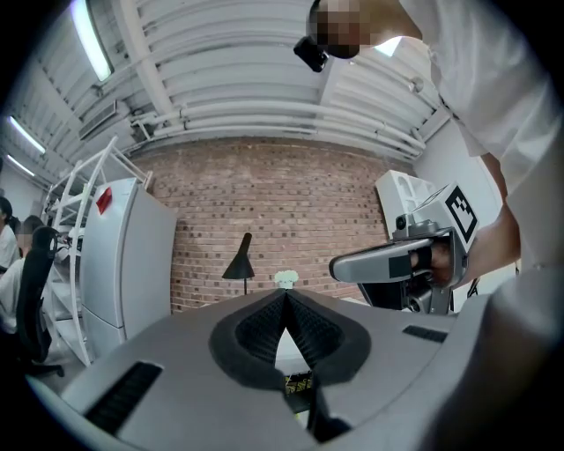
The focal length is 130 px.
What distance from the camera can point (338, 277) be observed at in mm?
120

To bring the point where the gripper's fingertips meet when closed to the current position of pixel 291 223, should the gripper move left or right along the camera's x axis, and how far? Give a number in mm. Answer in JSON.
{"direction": "right", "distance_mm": 61}

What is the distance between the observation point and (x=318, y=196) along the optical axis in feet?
4.20

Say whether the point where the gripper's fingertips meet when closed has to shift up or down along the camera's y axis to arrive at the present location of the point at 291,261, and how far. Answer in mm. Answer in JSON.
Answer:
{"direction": "down", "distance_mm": 260}

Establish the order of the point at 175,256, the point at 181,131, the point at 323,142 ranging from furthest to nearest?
the point at 323,142 > the point at 181,131 > the point at 175,256

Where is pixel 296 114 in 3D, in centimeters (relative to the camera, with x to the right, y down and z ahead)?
(14.4, -120.5, 122.5)

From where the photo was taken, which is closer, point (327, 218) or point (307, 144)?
point (327, 218)

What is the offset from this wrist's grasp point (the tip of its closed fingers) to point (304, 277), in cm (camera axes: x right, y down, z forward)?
(16.6, 39.2, 93.9)

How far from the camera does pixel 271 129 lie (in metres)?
1.31

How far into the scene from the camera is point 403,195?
3.413 ft

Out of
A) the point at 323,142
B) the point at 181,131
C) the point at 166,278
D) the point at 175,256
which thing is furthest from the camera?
the point at 323,142

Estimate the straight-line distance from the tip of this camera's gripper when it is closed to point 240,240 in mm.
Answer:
1038

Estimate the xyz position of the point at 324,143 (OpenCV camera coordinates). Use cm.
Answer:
(53.9, -105.4, 154.0)

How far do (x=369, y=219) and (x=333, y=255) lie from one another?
1.948 feet

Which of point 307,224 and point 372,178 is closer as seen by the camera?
point 307,224

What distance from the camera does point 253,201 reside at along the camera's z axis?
3.904ft

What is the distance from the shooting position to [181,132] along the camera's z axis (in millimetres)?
1136

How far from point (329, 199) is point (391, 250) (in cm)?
126.8

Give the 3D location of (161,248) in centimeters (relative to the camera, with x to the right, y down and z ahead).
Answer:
(-91.7, 19.2, 78.4)

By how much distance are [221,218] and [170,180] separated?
0.81 meters

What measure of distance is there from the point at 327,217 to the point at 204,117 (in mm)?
1714

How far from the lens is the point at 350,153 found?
1546 mm

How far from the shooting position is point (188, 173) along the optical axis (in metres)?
1.20

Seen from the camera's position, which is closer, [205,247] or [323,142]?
[205,247]

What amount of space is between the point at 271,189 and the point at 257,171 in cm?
26.4

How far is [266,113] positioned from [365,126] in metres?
1.21

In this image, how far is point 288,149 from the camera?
1428mm
